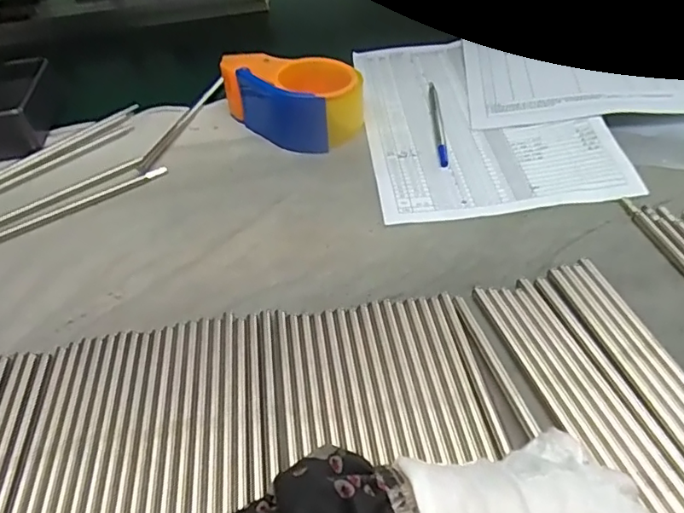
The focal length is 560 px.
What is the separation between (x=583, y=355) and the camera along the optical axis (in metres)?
0.34

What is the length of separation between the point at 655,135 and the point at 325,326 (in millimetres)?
344

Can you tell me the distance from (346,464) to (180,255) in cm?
25.5

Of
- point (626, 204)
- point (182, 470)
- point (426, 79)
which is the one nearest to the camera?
point (182, 470)

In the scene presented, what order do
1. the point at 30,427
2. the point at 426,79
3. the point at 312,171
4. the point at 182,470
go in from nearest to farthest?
1. the point at 182,470
2. the point at 30,427
3. the point at 312,171
4. the point at 426,79

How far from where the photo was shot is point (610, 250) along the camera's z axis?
399 millimetres

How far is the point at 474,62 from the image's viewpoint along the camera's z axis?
2.006 ft

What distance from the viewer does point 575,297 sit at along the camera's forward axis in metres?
0.37

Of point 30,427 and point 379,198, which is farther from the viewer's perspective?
point 379,198

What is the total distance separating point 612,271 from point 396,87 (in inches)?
12.66

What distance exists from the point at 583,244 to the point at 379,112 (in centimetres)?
26.0

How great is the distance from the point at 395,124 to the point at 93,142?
1.012 ft

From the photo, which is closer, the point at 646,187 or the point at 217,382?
the point at 217,382

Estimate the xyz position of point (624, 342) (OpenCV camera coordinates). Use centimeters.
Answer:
(17.1, 5.2, 34.0)

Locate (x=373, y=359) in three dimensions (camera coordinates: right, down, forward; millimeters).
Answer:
(19, 64, 348)

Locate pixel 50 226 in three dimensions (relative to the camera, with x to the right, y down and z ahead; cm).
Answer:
(-25.4, -2.6, 49.0)

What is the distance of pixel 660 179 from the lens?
45.5cm

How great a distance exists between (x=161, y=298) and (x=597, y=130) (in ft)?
1.30

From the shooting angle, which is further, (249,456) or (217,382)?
(217,382)

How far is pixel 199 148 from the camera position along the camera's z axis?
561 millimetres

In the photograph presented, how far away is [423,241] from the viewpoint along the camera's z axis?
42.6 cm

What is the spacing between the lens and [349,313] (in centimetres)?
37.6

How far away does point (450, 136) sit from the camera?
20.86 inches
